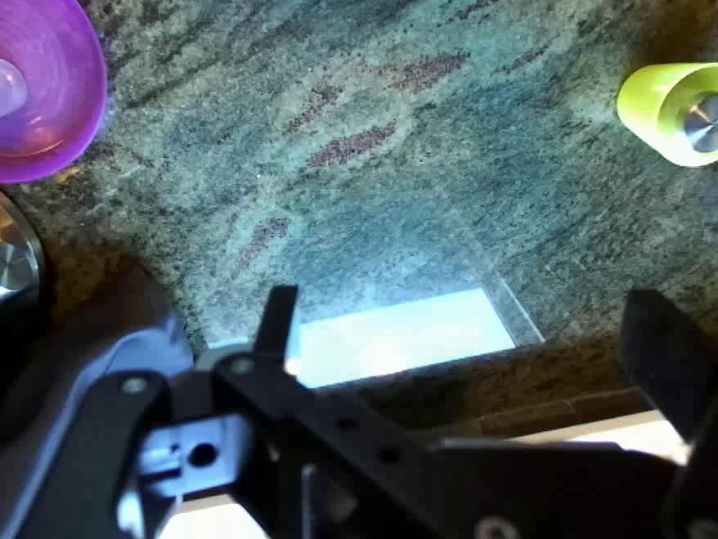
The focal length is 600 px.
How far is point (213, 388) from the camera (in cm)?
11.1
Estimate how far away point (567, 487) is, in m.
0.09
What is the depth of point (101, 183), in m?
0.53
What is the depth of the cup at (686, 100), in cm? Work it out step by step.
True size: about 7.7 cm
Edges: (686, 63), (686, 167)
Apparent size = 167 - 63 = 104 px
Depth = focal length * true size / apparent size = 600 * 7.7 / 104 = 44.4 cm
